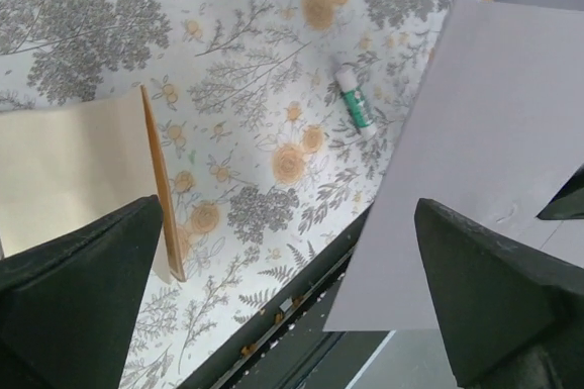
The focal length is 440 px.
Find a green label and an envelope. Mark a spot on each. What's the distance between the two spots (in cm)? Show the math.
Green label: at (360, 112), depth: about 49.4 cm
Envelope: at (541, 75), depth: about 15.3 cm
Offset across the image: about 2.1 cm
Depth offset = 49.4 - 15.3 = 34.1 cm
Straight-line distance = sqrt(offset across the image^2 + depth offset^2) = sqrt(2.1^2 + 34.1^2) = 34.2 cm
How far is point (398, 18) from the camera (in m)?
0.556
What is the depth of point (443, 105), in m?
0.158
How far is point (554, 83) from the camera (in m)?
0.156
